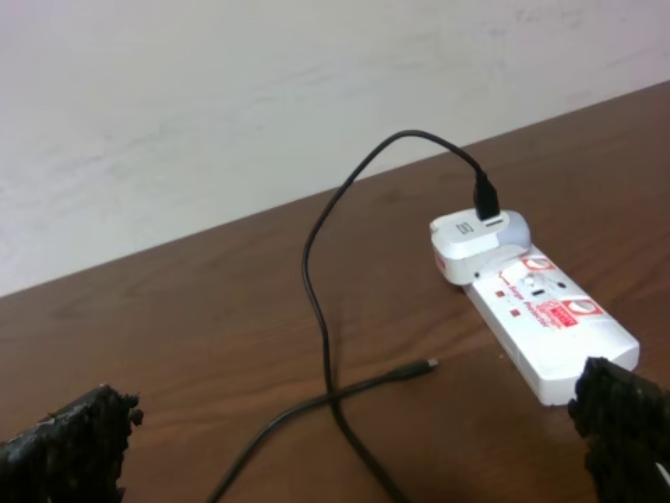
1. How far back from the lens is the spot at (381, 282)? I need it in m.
It's 0.407 meters away.
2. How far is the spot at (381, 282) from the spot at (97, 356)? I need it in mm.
I get 287 millimeters.
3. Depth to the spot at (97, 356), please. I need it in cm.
Looks like 44.1 centimeters.
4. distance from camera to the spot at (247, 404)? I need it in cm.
Around 33.3 centimeters.
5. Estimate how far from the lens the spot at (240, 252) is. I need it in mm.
I'd say 536 millimeters.
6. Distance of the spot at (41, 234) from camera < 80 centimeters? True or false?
true
